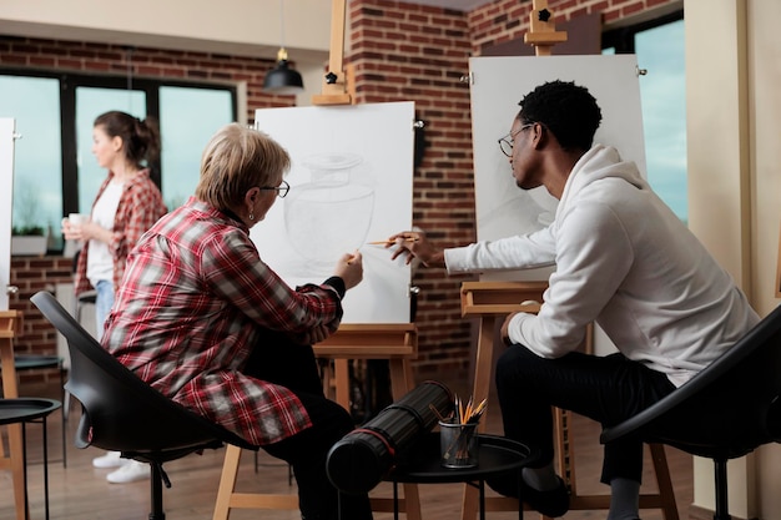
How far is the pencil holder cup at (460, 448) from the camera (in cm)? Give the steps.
Edges: (455, 422), (455, 468)
True size ≈ 9.2 cm
Size in the image = 468 - 422 = 46 px
Focal length ≈ 900 px
Depth = focal length · true size / size in the image = 900 · 9.2 / 46 = 180.0 cm
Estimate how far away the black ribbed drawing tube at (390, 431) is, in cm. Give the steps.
Edges: (331, 484), (451, 392)
True size ≈ 28.0 cm
Size in the image = √((451 - 331)² + (484 - 392)²) = 151 px
Depth = focal length · true size / size in the image = 900 · 28.0 / 151 = 166.9 cm
